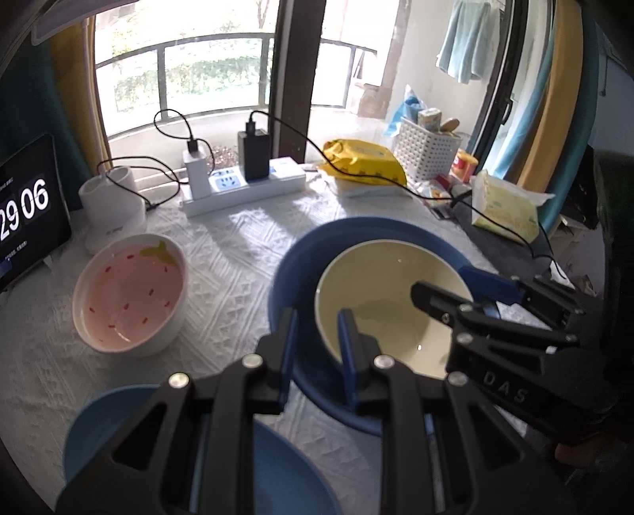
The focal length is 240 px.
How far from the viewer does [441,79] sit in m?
1.53

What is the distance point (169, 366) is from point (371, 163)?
0.35 metres

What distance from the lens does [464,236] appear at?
13.01 inches

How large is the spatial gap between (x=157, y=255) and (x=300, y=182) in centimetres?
23.0

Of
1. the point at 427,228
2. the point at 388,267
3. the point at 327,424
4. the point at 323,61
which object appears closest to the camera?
the point at 327,424

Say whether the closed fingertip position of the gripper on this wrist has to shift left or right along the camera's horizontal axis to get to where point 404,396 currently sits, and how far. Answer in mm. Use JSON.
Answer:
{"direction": "right", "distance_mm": 27}

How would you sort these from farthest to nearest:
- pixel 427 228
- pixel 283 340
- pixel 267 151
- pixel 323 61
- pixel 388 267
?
pixel 323 61 > pixel 427 228 > pixel 267 151 > pixel 388 267 > pixel 283 340

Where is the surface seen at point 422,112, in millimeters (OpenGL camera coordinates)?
(184, 245, -332)

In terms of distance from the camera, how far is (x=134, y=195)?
0.26 metres

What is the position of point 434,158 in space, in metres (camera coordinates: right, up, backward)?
(0.213, 0.174, -0.371)

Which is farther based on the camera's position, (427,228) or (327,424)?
(427,228)

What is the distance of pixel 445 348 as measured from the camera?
0.518 feet

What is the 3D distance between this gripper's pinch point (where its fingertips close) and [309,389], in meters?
0.04

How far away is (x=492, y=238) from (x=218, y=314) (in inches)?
15.16

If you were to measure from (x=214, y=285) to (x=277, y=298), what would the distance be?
118 mm

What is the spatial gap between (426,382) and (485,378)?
0.03 meters

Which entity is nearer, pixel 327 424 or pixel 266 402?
pixel 266 402

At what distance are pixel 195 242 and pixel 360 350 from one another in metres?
0.24

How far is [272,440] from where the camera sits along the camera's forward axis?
118 millimetres

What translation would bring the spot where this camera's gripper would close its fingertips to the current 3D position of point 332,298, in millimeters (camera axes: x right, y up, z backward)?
(13, 5, -41)

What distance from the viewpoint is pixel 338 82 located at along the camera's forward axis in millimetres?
1667

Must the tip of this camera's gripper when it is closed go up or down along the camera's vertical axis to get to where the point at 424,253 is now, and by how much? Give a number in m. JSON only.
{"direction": "up", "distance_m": 0.037}

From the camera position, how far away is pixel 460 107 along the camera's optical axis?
1425 millimetres

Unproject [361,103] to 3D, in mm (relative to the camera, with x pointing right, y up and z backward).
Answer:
(395, 1296, -1741)

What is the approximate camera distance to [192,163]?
249 mm

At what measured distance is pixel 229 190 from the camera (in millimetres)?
305

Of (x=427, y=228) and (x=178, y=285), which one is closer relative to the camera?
(x=178, y=285)
